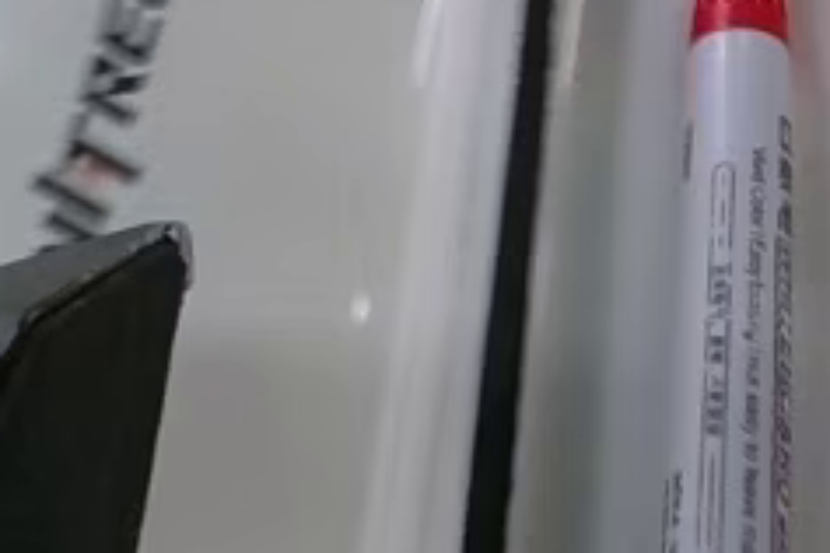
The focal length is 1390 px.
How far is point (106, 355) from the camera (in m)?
0.086
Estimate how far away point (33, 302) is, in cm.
8.0
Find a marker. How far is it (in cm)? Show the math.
Position in the image: (726, 379)
Opposite edges: (680, 359), (788, 364)
Size in pixels = sqrt((788 - 680)^2 + (364 - 359)^2) = 108 px
Real size ≈ 1.3 cm
Distance from the camera = focal length * real size / size in pixels = 1390 * 1.3 / 108 = 16.7 cm
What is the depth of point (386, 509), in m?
0.167
